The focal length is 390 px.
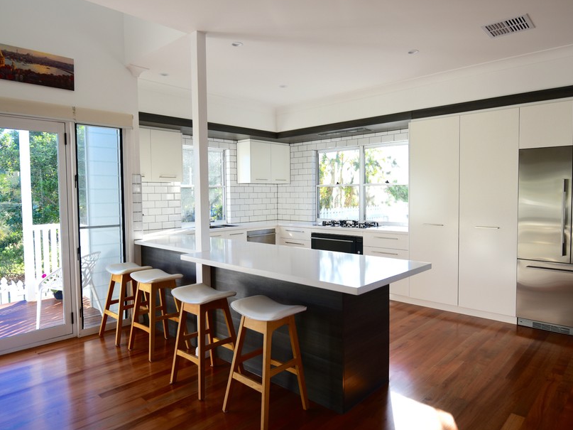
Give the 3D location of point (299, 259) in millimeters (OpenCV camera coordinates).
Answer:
(101, 326, 2866)

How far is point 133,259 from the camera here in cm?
421

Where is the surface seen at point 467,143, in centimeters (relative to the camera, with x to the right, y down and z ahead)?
(196, -78, 414)

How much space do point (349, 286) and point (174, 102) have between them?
3.79m

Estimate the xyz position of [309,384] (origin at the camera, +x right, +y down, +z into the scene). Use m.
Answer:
(0.16, 1.13, 2.58)

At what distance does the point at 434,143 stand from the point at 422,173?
36 cm

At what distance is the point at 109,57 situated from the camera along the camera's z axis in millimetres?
3896

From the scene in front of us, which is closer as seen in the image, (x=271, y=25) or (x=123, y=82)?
(x=271, y=25)

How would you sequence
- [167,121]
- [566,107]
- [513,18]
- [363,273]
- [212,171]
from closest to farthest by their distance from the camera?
[363,273], [513,18], [566,107], [167,121], [212,171]

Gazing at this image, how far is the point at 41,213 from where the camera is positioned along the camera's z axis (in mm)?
3564

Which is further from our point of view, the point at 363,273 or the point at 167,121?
the point at 167,121

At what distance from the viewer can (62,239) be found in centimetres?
369

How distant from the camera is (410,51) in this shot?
3.59m

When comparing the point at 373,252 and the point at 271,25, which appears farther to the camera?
the point at 373,252

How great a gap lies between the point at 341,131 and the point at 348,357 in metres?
3.62

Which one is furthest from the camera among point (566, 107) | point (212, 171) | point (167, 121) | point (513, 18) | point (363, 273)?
point (212, 171)

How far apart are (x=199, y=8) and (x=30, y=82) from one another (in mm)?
1775

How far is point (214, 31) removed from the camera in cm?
317

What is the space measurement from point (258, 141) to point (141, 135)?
1885 millimetres

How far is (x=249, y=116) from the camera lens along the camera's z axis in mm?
5780

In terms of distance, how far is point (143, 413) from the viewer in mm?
2440

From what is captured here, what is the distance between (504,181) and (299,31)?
2549 millimetres

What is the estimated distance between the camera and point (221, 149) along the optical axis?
19.7 ft
